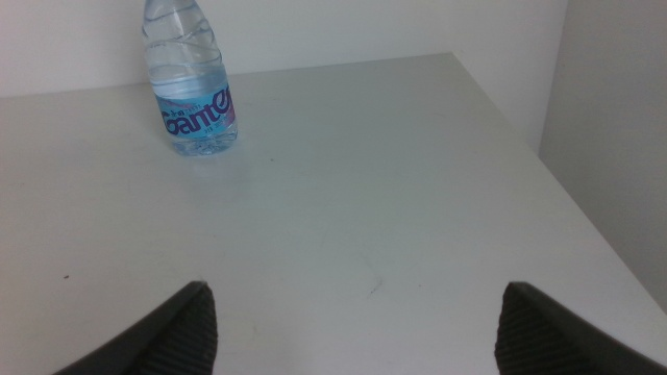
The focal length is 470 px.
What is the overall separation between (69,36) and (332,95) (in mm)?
331

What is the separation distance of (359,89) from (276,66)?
0.130m

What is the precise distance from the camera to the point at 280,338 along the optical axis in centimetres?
27.6

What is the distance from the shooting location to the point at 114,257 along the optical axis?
0.347 metres

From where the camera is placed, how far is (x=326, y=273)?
318 mm

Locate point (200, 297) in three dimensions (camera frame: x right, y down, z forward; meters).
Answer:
(-0.028, 0.024, 0.106)

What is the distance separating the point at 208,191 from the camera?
1.349 feet

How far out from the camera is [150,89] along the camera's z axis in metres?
0.618

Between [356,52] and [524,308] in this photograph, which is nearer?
[524,308]

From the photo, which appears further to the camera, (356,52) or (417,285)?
(356,52)

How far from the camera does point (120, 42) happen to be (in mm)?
591

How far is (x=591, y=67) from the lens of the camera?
60.9 centimetres

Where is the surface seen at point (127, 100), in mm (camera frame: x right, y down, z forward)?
(-250, -112, 594)

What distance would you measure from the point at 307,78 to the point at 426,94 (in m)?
0.159

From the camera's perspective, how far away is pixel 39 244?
1.197 feet

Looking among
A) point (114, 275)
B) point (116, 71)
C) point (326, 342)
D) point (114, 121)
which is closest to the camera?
point (326, 342)

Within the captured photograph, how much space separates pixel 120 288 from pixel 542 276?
279 mm

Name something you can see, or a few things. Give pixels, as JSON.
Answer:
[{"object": "water bottle", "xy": [195, 77]}]
